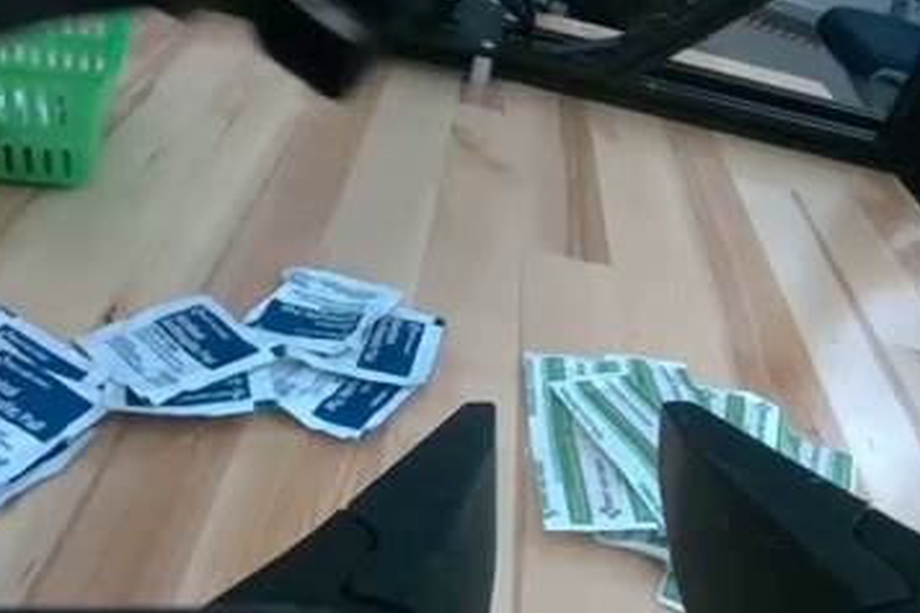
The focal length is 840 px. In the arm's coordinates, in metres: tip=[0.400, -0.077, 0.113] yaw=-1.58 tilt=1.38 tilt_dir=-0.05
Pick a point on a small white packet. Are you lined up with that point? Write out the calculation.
Small white packet: at (313, 316)
Where the gripper would land, going straight down: below the picture
Error right in the picture ≈ -0.063 m
Error up in the picture ≈ 0.176 m
Picture right, in the arm's axes = (cos(yaw), sin(yaw)) = (cos(-1.58), sin(-1.58)) = (-0.009, -1.000)
Picture up, in the arm's axes = (-sin(yaw), cos(yaw)) = (1.000, -0.009)
Move = error right · picture right + error up · picture up = -0.063 · (-0.009, -1.000) + 0.176 · (1.000, -0.009) = (0.177, 0.061) m
New position = tip + move = (0.400, -0.077) + (0.177, 0.061) = (0.577, -0.016) m
Distance to move = √(0.177² + 0.061²) = 0.187 m
Lined up (within 0.02 m)? 0.187 ≥ 0.02, so no
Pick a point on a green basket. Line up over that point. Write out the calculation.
Green basket: at (27, 81)
Where the gripper would land, going straight down: below the picture
Error right in the picture ≈ -0.183 m
Error up in the picture ≈ 0.223 m
Picture right, in the arm's axes = (cos(yaw), sin(yaw)) = (cos(-1.58), sin(-1.58)) = (-0.009, -1.000)
Picture up, in the arm's axes = (-sin(yaw), cos(yaw)) = (1.000, -0.009)
Move = error right · picture right + error up · picture up = -0.183 · (-0.009, -1.000) + 0.223 · (1.000, -0.009) = (0.225, 0.181) m
New position = tip + move = (0.400, -0.077) + (0.225, 0.181) = (0.625, 0.104) m
Distance to move = √(0.225² + 0.181²) = 0.289 m
Lined up already (within 0.02 m)? 0.289 ≥ 0.02, so no
